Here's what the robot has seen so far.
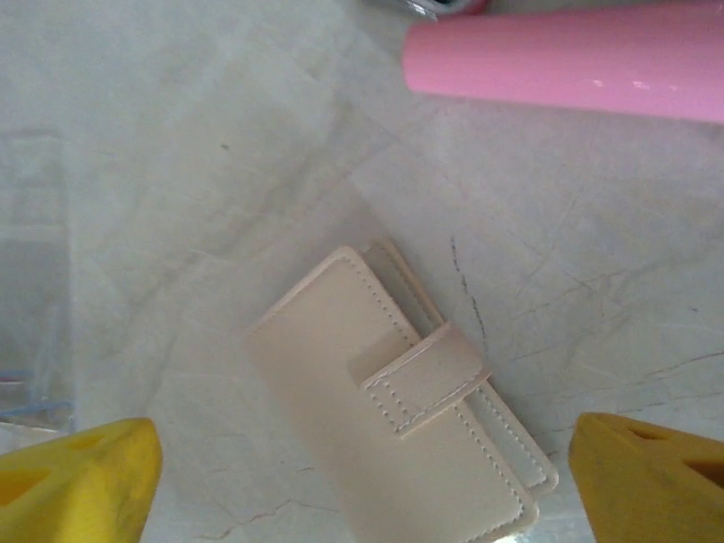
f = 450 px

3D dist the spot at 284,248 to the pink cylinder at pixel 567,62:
123 millimeters
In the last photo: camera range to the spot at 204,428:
219 millimeters
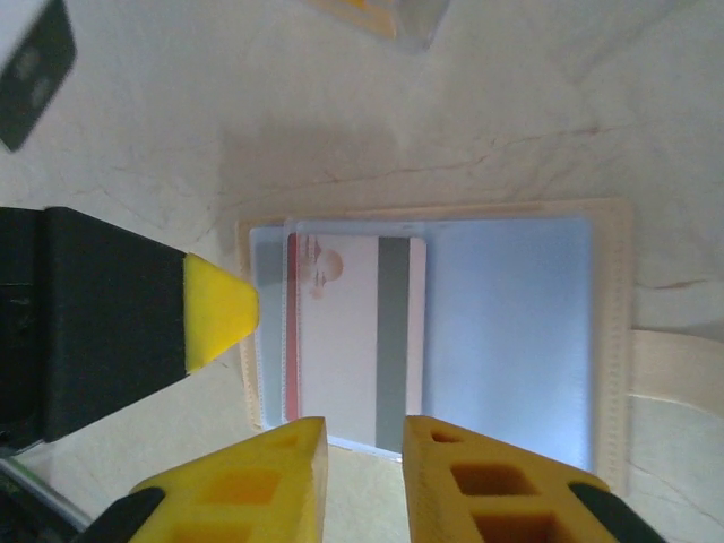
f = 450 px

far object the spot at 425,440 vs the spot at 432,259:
the spot at 432,259
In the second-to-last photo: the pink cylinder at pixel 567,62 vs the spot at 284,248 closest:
the pink cylinder at pixel 567,62
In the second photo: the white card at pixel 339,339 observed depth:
182 millimeters
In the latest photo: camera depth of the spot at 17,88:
130 millimeters
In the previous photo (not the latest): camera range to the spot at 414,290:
164 millimeters
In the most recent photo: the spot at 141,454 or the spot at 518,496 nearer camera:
the spot at 518,496
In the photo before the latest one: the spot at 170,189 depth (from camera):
217 millimeters
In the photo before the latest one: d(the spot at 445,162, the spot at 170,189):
135 millimeters
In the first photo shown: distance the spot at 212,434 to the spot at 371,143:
157 millimeters
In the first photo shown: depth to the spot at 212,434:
217 millimeters
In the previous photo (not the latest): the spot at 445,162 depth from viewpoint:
161 millimeters
